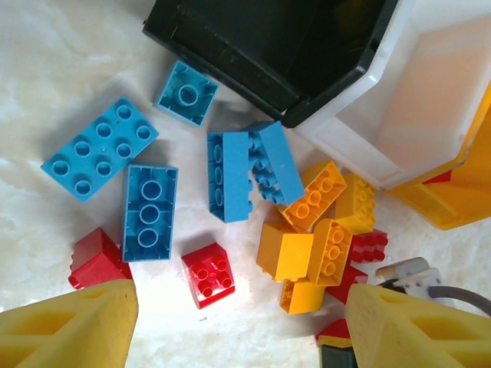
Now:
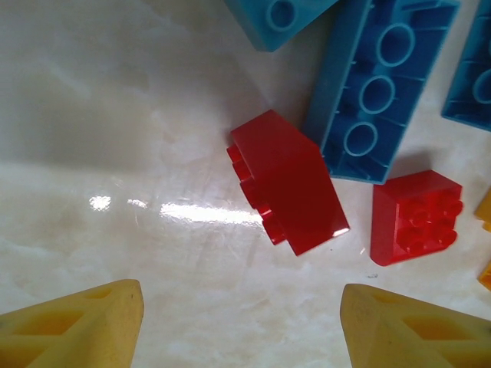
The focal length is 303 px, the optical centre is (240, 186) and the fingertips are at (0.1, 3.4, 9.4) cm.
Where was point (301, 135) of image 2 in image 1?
[111, 240]
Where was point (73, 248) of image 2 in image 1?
out of view
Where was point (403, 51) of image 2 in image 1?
[158, 192]
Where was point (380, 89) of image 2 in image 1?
[152, 211]
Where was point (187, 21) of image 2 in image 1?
[36, 189]
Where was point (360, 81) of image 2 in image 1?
[138, 209]
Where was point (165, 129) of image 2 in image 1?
[29, 249]
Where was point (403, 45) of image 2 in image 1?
[157, 189]
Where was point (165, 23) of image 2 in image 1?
[22, 192]
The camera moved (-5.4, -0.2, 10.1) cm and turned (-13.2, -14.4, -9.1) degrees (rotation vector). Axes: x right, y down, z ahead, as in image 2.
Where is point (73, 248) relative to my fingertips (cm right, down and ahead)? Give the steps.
Same point in image 1: out of view, so can't triangulate
Estimated depth ≈ 13.5 cm
Right of the camera = (x - centre x) · depth / focal length = (73 - 240) · 13.5 / 303 = -7.4 cm
Down from the camera = (y - centre y) · depth / focal length = (248 - 186) · 13.5 / 303 = 2.8 cm
From the fingertips = (right, down, depth) - fingertips = (-7.4, 2.8, 13.5) - (0.1, 3.4, 9.4) = (-7.5, -0.6, 4.1) cm
If I closed now, would that point be between the fingertips? no
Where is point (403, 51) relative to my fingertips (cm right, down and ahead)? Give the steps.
Same point in image 1: (158, 192)
Lens distortion: small
Corrected for the turn = (158, 192) rotated by (13.2, 14.4, 9.1) degrees = (241, 115)
Disparity in x = 241 - 403 = -162 px
Pixels from centre = 241 - 240 = 1 px
Depth = (focal length · move right - pixels from centre · move ahead) / disparity = (303 · (-5.4) - 1 · 10.1) / (-162) = (-1636.2 - 10.1) / (-162) = -1646.3 / (-162) = 10.2 cm
Right of the camera = (x - centre x) · depth / focal length = (403 - 240) · 10.2 / 303 = 5.5 cm
Down from the camera = (y - centre y) · depth / focal length = (51 - 186) · 10.2 / 303 = -4.5 cm
From the fingertips = (right, down, depth) - fingertips = (5.5, -4.5, 10.2) - (0.1, 3.4, 9.4) = (5.4, -7.9, 0.8) cm
If I closed now, would that point be between the fingertips? no
